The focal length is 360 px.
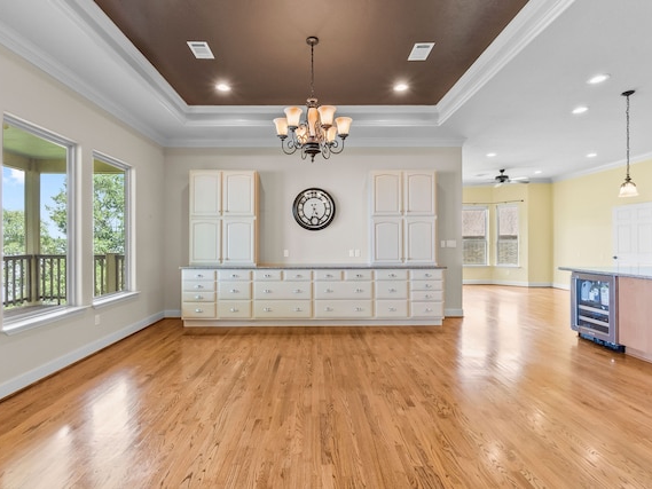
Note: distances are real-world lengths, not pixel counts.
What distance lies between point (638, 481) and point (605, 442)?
14.7 inches

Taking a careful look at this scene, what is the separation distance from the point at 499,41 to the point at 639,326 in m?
3.25

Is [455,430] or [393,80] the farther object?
[393,80]

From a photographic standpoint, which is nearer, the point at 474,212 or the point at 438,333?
the point at 438,333

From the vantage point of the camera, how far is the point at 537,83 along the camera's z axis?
12.6 feet

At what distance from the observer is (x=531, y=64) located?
11.3ft

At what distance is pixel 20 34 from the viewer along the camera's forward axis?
2806 millimetres

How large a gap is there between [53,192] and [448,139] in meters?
5.36

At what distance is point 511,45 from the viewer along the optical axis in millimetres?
3247

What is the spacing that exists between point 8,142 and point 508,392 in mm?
4748

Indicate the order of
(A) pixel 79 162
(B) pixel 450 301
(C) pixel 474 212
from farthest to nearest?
(C) pixel 474 212, (B) pixel 450 301, (A) pixel 79 162

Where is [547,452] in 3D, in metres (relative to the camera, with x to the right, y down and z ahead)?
(1.29, 1.21, 2.12)

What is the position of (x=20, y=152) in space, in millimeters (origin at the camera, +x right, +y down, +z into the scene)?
(-2770, -830, 3139)

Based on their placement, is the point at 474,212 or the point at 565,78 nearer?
the point at 565,78

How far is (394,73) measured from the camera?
158 inches

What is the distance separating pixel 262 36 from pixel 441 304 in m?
4.12

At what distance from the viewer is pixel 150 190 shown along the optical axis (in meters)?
5.31

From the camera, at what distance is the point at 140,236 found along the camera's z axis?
5.03 m

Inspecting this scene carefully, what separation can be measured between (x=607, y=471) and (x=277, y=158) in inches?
203

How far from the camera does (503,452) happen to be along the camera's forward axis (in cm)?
211

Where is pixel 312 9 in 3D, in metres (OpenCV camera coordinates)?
(-0.11, -1.89, 2.86)

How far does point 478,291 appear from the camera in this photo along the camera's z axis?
9086mm

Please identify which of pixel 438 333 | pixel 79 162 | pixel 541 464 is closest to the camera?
pixel 541 464
